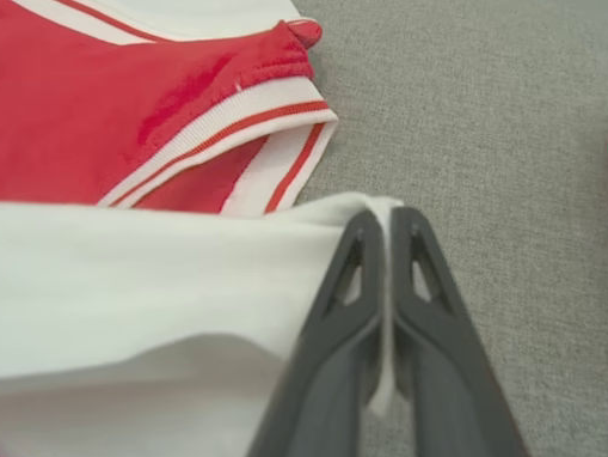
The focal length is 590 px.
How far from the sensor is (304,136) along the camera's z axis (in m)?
0.23

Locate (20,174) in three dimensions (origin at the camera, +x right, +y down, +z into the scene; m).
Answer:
(-0.094, -0.019, 0.207)

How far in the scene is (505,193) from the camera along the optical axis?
0.21m

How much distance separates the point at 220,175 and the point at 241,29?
0.10 metres

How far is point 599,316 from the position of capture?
0.18 m

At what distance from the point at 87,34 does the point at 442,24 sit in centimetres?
17.4

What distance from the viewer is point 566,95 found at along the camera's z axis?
259 mm

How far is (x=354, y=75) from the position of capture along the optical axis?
0.26 meters

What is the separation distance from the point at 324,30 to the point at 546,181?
134 mm

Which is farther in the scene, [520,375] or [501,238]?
[501,238]

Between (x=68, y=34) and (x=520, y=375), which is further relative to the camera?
(x=68, y=34)

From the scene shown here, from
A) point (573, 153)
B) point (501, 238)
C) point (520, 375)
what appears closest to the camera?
point (520, 375)

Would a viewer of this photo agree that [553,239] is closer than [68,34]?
Yes

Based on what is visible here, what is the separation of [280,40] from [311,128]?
0.117ft

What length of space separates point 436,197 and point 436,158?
2.1 cm

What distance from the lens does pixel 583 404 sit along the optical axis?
6.45 inches

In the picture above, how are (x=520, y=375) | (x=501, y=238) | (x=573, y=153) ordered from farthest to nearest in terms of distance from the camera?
(x=573, y=153) → (x=501, y=238) → (x=520, y=375)

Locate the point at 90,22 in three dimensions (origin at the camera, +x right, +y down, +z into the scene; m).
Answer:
(-0.091, -0.089, 0.258)

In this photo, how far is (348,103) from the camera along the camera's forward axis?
0.24 m

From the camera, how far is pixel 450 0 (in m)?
0.33

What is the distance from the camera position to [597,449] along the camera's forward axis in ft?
0.51

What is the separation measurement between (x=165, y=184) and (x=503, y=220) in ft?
0.38

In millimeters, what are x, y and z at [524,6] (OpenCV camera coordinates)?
(131, -131, 329)
